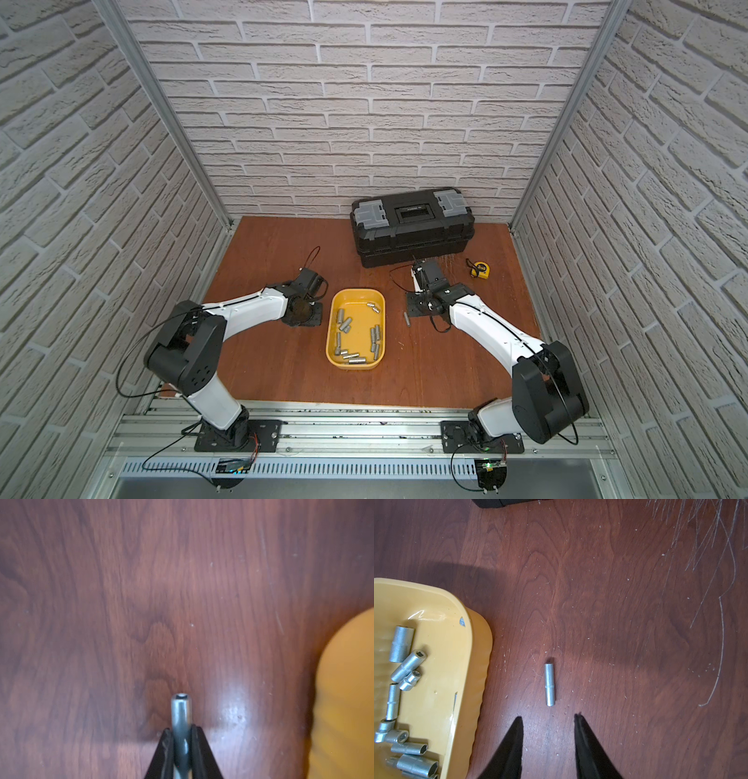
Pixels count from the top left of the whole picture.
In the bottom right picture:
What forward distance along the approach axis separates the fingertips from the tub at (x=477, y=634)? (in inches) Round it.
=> 3
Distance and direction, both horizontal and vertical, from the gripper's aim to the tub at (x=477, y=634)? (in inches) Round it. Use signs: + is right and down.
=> (-3, -1)
